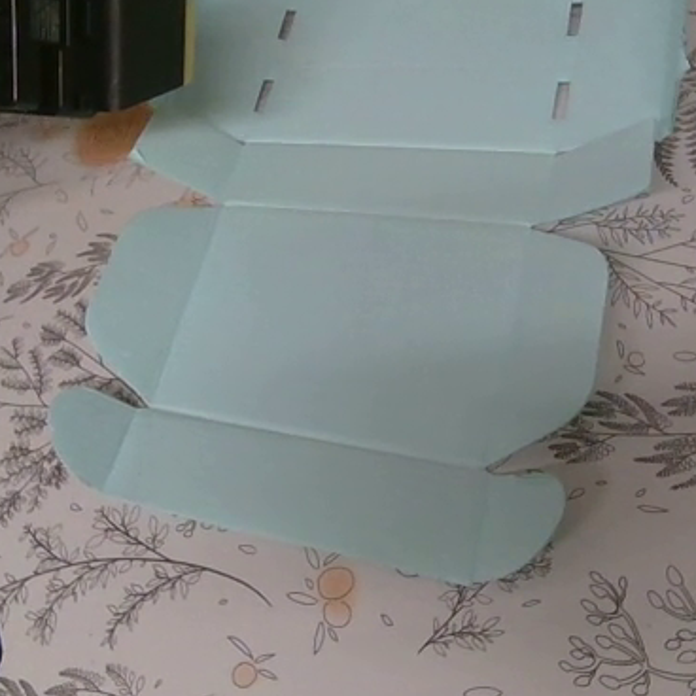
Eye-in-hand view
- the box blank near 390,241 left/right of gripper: right
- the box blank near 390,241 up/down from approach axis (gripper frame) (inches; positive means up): -1.0
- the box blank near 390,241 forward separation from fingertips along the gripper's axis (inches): 9.1
